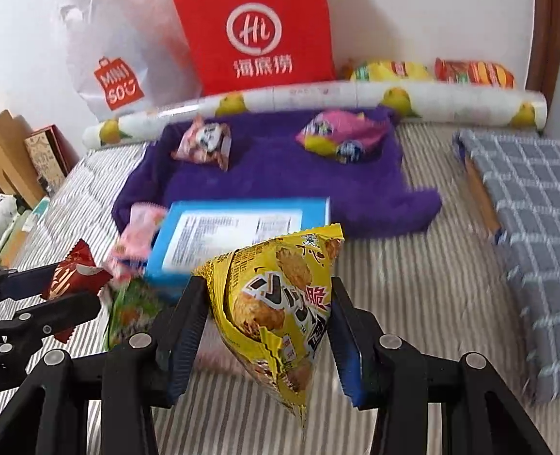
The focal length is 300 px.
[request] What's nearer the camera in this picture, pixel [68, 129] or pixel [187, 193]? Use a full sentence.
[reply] From the camera's viewpoint, the closer of pixel [68, 129] and pixel [187, 193] is pixel [187, 193].
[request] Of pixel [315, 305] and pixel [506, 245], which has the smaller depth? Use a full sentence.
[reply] The nearer to the camera, of pixel [315, 305] and pixel [506, 245], is pixel [315, 305].
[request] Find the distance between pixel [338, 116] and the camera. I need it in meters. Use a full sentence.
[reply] Pixel [338, 116] sits 0.34 metres from the camera.
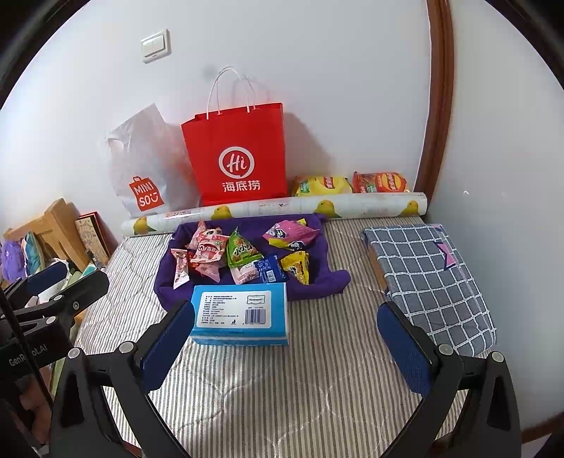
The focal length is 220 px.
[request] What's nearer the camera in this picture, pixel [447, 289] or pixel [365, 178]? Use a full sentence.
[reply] From the camera's viewpoint, the closer of pixel [447, 289] and pixel [365, 178] is pixel [447, 289].
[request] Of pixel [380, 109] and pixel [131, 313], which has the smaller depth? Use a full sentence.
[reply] The nearer to the camera, of pixel [380, 109] and pixel [131, 313], is pixel [131, 313].
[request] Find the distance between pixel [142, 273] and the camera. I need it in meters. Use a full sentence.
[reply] Pixel [142, 273] sits 0.44 metres from the camera.
